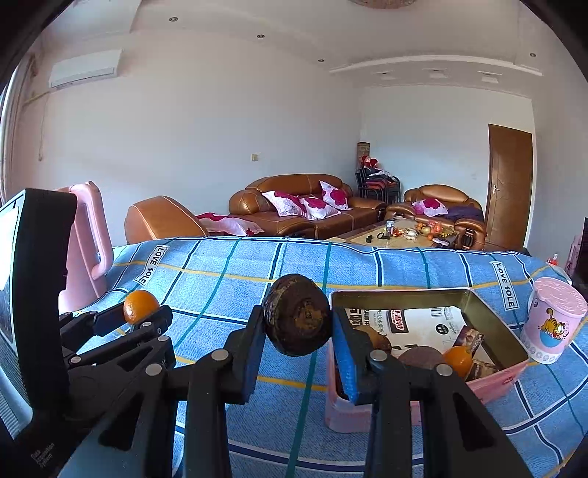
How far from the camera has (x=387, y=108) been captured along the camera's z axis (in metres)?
3.455

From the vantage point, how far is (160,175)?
1843 millimetres

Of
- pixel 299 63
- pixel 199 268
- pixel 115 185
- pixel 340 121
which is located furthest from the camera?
pixel 340 121

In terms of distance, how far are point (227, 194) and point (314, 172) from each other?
1488mm

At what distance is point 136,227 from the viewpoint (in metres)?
1.114

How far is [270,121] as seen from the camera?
2575 millimetres

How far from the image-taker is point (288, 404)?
16.1 cm

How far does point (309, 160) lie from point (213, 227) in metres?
2.365

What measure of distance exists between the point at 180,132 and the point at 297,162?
169.6cm

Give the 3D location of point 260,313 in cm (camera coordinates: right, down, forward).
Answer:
(-1.8, 2.9, 10.5)

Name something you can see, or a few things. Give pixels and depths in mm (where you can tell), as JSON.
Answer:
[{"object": "pink tin box", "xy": [492, 382]}, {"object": "dark brown round fruit", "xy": [297, 319], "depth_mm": 105}, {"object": "cartoon cat", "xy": [551, 322]}]

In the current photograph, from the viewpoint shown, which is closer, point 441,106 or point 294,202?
point 294,202

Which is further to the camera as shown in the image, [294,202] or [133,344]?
[294,202]

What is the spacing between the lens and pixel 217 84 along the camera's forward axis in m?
1.923

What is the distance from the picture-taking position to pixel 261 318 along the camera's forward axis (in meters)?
0.104

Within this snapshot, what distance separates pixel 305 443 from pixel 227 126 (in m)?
2.737

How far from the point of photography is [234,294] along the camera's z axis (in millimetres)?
311

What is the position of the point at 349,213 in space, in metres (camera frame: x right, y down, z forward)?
(0.660, -0.498, 2.748)
